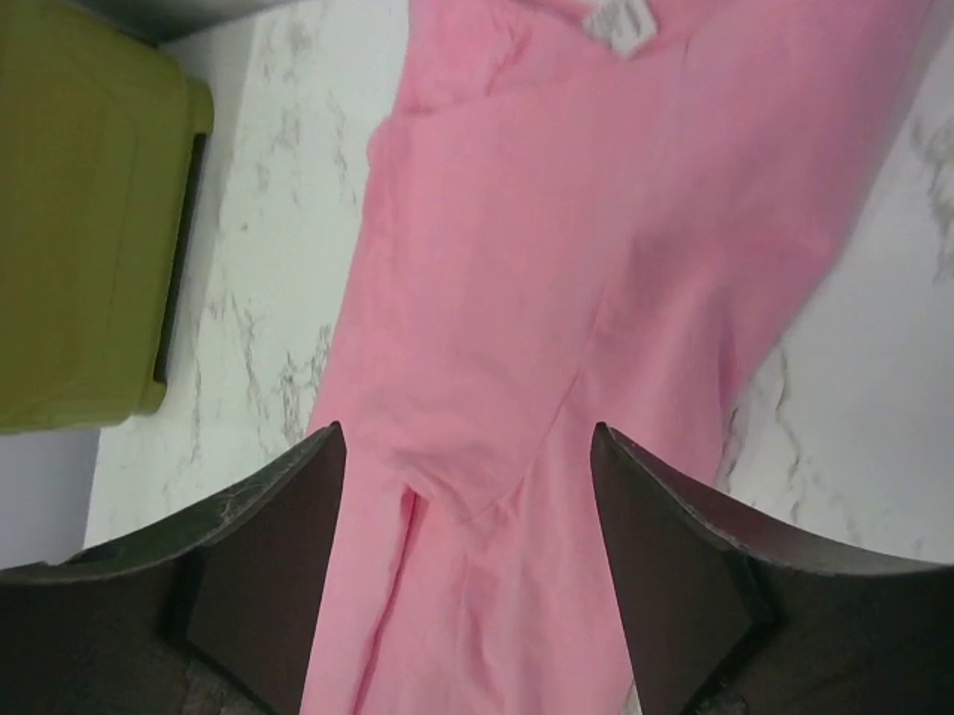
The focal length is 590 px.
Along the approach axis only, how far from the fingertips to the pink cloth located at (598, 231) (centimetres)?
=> 11.7
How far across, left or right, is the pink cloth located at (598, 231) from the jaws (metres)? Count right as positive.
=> 0.054
